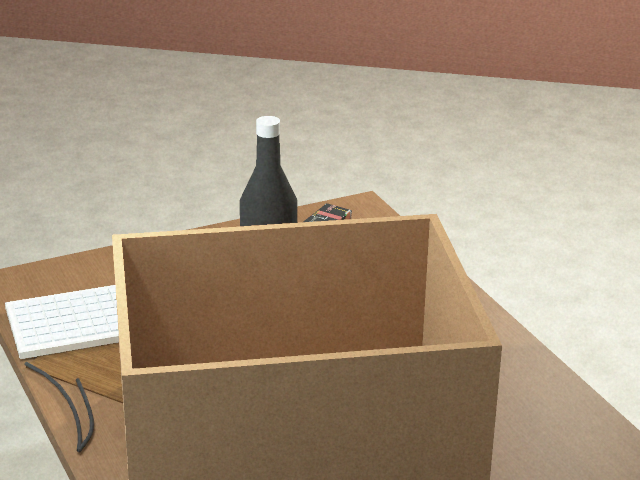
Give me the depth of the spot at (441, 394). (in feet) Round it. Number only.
5

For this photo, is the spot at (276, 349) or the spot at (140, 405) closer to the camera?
spot at (140, 405)

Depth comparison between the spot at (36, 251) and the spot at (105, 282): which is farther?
spot at (36, 251)

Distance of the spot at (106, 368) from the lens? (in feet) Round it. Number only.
6

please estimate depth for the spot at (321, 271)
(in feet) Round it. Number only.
6

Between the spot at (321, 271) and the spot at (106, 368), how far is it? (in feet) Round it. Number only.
1

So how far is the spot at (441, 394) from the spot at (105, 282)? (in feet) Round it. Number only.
2

